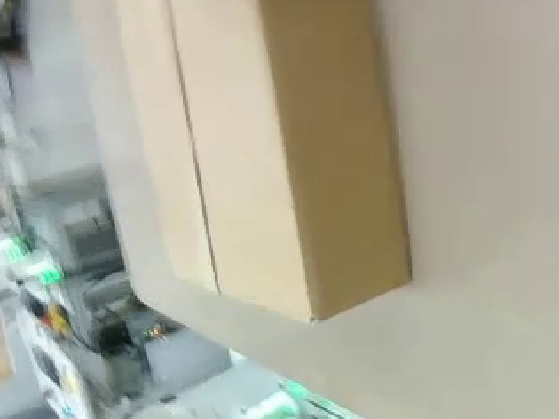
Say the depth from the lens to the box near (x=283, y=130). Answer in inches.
Close to 17 in.
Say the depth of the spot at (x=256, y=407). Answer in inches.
Close to 38 in.
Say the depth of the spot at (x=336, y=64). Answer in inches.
Close to 18 in.
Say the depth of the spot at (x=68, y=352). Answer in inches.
Close to 90 in.
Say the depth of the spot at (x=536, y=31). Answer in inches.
Close to 14 in.
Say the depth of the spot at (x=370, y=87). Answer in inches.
Close to 18 in.
